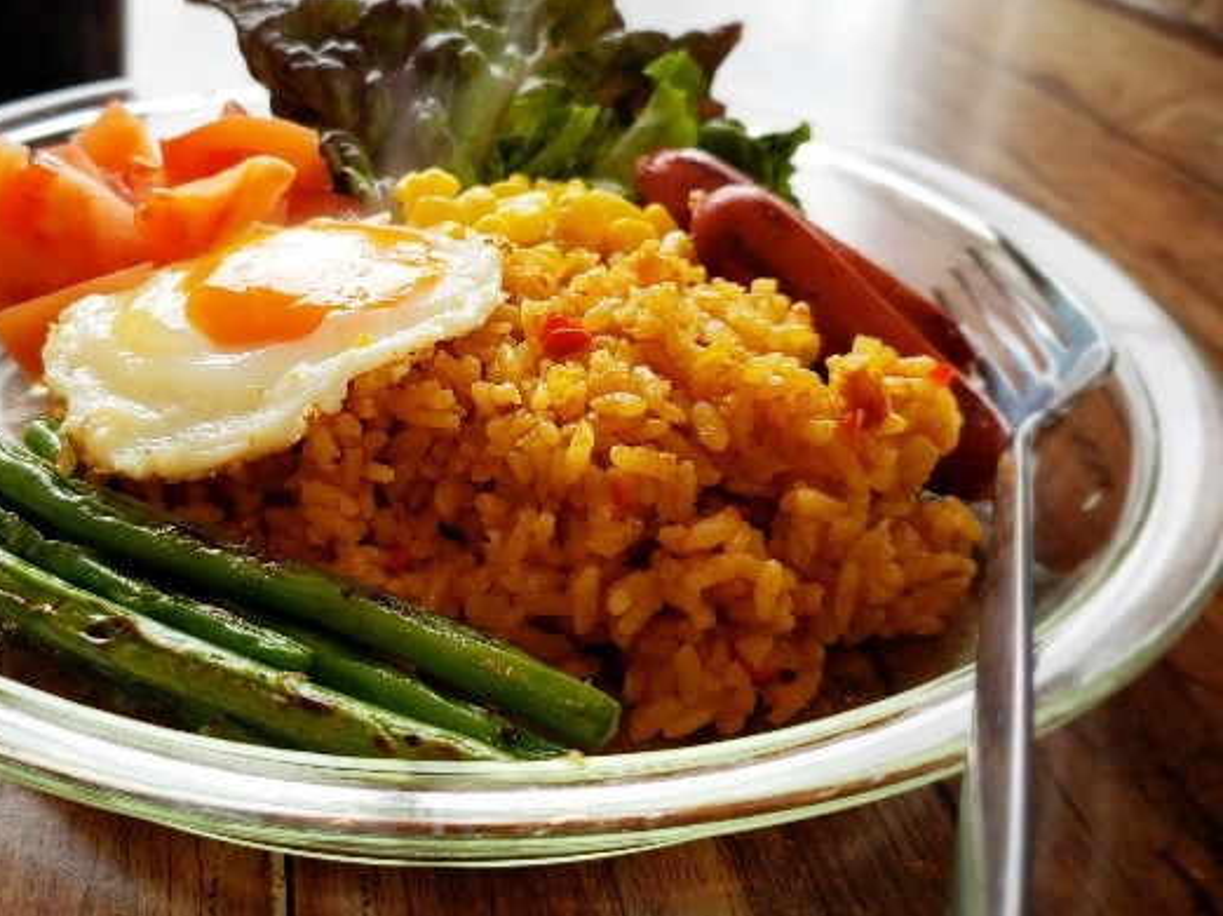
closest between the sausage at column 717, row 172 and the spot at column 1085, row 647 = the spot at column 1085, row 647
which nearer the fried egg at column 257, row 339 or the spot at column 36, row 717 = the spot at column 36, row 717
the fried egg at column 257, row 339 / the sausage at column 717, row 172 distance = 10.3 centimetres
the red tomato slice at column 38, row 226 observed depth = 44.0 centimetres
estimated depth of the spot at column 691, row 586 = 36.6 centimetres
